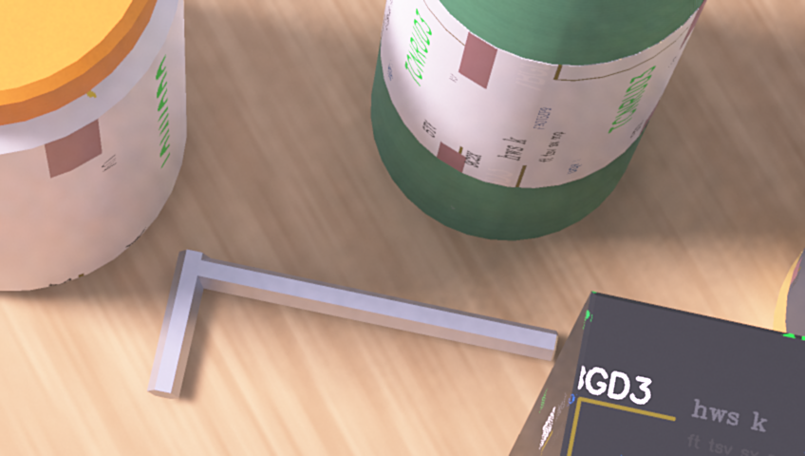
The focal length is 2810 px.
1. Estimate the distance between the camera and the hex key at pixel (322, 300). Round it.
61 centimeters
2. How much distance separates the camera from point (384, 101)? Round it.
59 centimeters
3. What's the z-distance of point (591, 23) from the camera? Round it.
49 centimeters
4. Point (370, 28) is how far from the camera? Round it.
63 centimeters
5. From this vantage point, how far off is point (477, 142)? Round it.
56 centimeters
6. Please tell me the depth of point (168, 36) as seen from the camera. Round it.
52 centimeters
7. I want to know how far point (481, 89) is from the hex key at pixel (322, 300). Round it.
9 centimeters
